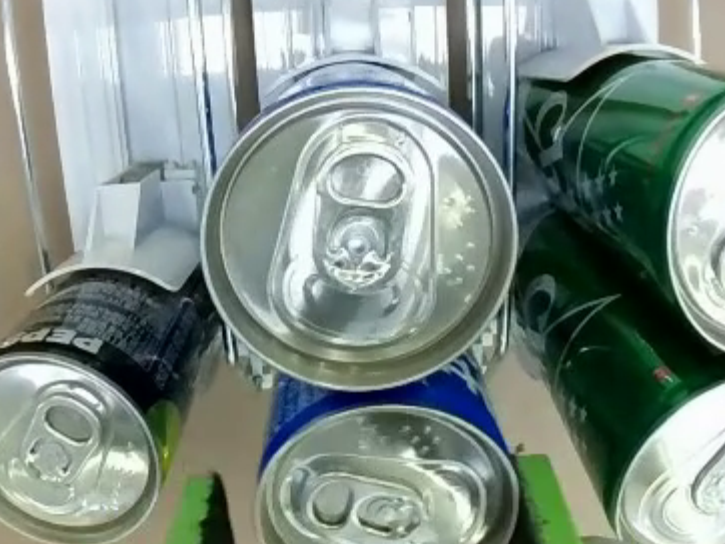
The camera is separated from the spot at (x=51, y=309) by 169mm.
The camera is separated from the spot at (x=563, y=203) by 198mm.
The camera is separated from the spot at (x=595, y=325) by 173mm.
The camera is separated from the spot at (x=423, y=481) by 132mm.
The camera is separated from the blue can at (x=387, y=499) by 133mm.
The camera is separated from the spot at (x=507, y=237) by 115mm.
